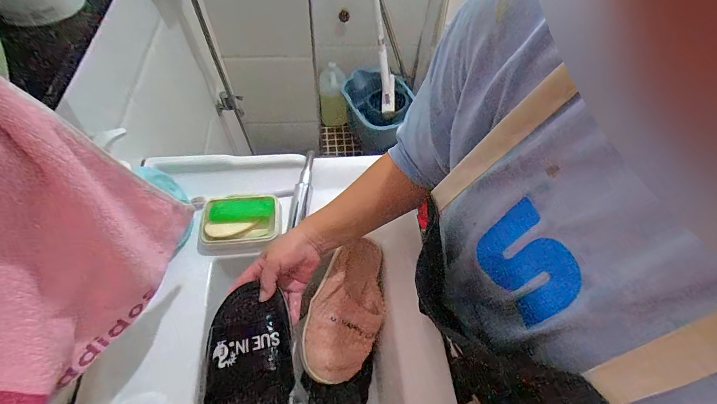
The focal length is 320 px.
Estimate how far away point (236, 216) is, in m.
0.525
